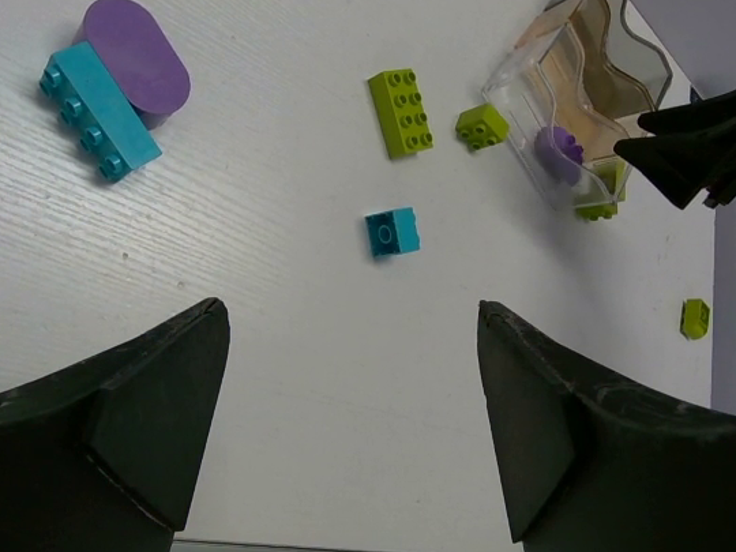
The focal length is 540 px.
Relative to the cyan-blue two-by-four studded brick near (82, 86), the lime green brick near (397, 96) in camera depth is farther.
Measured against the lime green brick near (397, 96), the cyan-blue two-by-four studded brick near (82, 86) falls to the left in the image.
